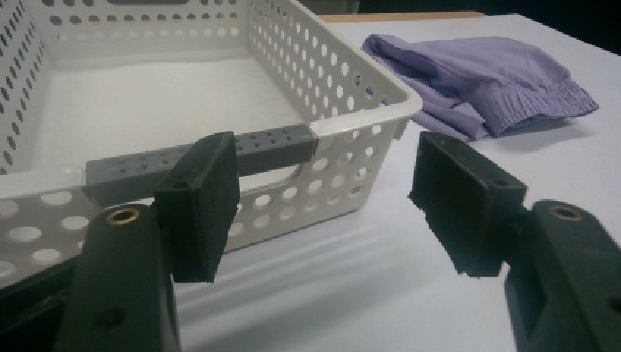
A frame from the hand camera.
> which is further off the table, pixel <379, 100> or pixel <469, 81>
pixel <379, 100>
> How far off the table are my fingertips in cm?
8.7
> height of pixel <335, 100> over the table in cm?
4.9
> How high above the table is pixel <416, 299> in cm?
0.0
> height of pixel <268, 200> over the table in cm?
3.4
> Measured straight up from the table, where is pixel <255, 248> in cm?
0.0
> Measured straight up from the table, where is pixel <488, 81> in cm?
4.1
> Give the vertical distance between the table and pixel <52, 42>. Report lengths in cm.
2.3
